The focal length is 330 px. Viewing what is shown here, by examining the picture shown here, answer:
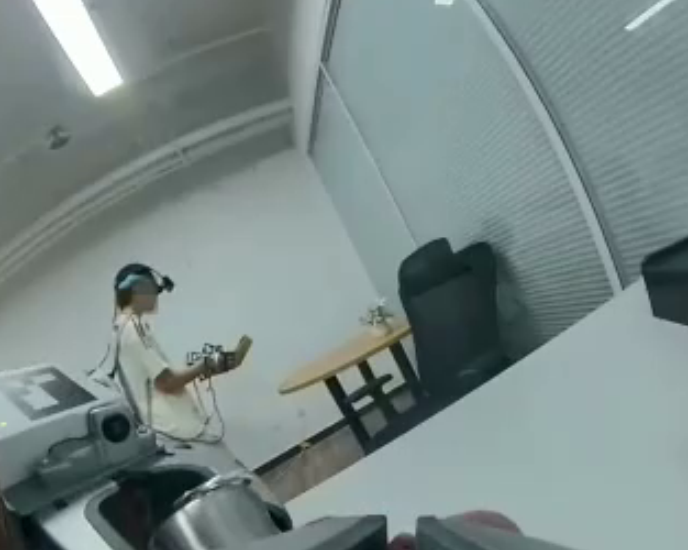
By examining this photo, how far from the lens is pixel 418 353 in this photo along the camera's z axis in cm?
143.1

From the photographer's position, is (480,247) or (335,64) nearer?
(480,247)

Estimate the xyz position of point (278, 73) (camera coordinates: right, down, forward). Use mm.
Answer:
(-578, -1702, 2766)

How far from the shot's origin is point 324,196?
3097mm

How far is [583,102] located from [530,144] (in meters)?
0.222

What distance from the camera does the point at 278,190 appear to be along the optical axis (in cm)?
310.3

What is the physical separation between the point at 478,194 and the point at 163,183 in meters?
2.944

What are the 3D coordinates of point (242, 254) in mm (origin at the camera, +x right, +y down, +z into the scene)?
(-891, -199, 3002)

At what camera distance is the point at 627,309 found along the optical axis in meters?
0.396

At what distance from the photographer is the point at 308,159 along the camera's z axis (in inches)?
124.05

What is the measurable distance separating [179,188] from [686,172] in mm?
3473

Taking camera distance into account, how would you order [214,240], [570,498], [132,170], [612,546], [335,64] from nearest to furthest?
1. [612,546]
2. [570,498]
3. [335,64]
4. [132,170]
5. [214,240]

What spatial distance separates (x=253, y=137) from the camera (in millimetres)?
3192

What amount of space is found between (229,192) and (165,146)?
2.247 ft

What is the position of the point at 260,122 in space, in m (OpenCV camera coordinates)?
(-0.707, -1.288, 2.819)

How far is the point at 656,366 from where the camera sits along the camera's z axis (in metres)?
0.228

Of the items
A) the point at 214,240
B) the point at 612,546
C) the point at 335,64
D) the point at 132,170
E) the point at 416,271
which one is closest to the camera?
the point at 612,546

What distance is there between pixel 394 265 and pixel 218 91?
2.342 metres

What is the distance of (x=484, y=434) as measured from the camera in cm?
29.5

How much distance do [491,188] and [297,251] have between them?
2082 mm

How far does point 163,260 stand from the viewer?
9.795 feet

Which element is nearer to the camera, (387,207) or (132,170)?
(387,207)

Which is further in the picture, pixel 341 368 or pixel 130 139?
pixel 130 139
